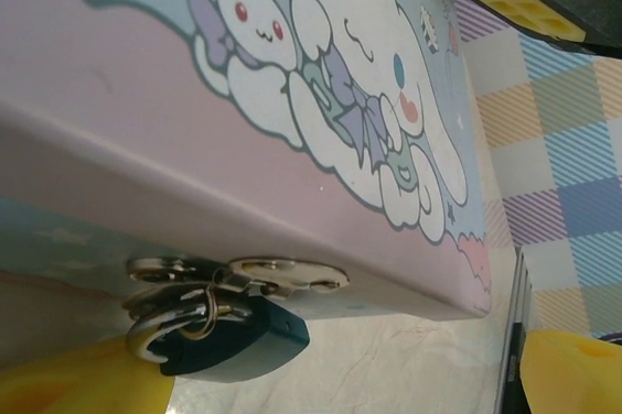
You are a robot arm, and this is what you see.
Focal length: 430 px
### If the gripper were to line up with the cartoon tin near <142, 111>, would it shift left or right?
left

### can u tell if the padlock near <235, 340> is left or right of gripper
left

